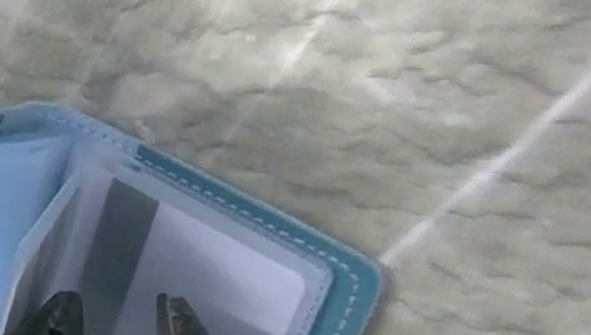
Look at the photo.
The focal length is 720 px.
Relative to the camera, the surface at (586, 257) sits at a depth of 13 cm.
Relative to the camera, the thin card seen at (120, 227) sits at a depth of 15 cm.
Relative to the camera, the surface at (398, 242) sits at a depth of 14 cm.
Relative to the camera, the surface at (119, 237) sits at a depth of 15 cm.
Relative to the camera, the surface at (322, 87) sits at a depth of 14 cm.
Relative to the camera, the surface at (167, 14) sits at a depth of 15 cm.
The depth of the surface at (395, 127) is 14 cm.
